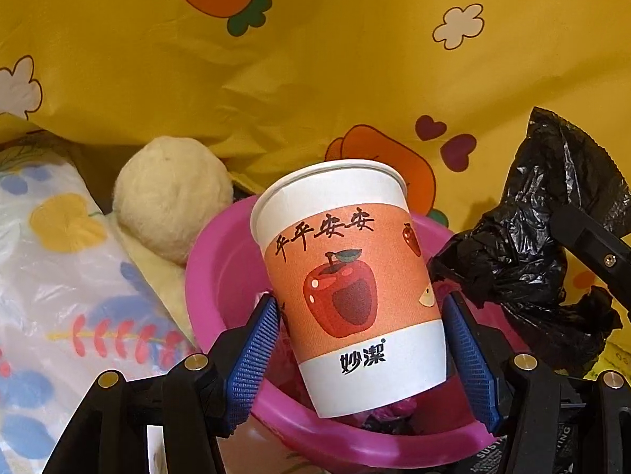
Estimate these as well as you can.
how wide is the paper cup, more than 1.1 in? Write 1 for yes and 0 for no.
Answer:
1
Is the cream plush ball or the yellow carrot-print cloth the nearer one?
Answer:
The cream plush ball
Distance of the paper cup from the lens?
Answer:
Roughly 4 in
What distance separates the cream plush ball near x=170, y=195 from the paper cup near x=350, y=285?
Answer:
Roughly 10 in
